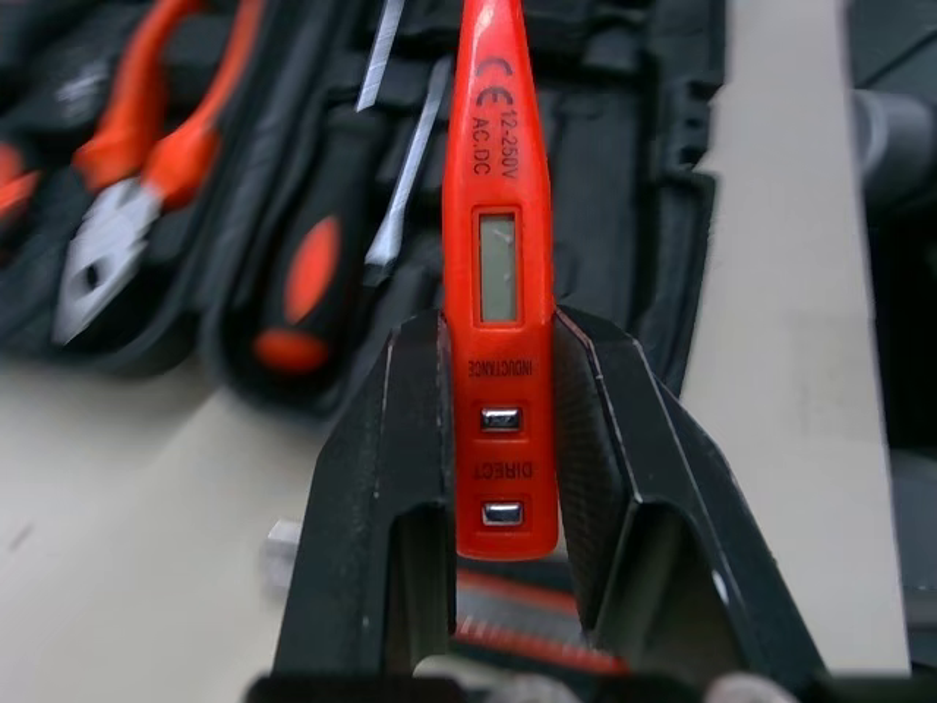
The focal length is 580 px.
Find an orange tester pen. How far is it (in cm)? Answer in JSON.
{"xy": [499, 175], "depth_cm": 9.1}
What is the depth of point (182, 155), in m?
0.207
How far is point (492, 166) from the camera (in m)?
0.092
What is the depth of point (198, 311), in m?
0.195
